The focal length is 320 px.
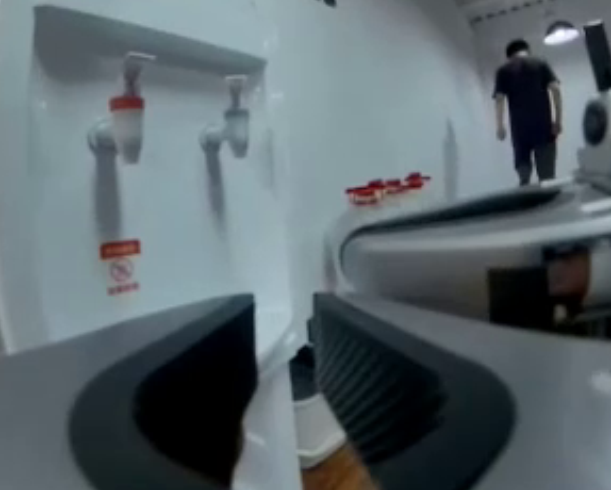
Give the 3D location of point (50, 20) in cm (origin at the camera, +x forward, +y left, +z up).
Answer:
(13.6, 17.3, 13.9)

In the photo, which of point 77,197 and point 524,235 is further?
point 77,197

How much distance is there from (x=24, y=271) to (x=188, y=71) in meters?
0.22

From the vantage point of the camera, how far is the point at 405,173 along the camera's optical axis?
164.2 cm

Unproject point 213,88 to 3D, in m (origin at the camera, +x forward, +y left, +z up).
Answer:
(0.289, 0.093, 0.157)

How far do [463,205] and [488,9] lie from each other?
193.85 inches

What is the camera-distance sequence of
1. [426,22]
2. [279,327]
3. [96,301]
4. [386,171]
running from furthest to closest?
1. [426,22]
2. [386,171]
3. [279,327]
4. [96,301]

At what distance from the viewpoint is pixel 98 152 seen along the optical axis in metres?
0.21

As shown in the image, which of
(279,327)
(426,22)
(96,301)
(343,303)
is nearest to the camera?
(343,303)

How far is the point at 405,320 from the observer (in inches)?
3.81

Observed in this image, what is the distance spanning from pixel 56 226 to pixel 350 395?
0.687 feet

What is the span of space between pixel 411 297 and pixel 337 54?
1325mm

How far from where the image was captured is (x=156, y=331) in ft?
0.28

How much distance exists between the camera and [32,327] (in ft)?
0.53

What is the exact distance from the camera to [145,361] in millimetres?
72

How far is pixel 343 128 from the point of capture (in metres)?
1.21

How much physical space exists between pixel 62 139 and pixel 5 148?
0.170 ft

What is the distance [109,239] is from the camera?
0.22 meters

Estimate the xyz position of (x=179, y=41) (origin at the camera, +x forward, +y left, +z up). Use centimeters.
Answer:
(22.1, 10.7, 17.0)

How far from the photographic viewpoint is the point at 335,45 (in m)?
1.16

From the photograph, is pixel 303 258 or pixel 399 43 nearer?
pixel 303 258

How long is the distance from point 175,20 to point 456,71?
3.23 m
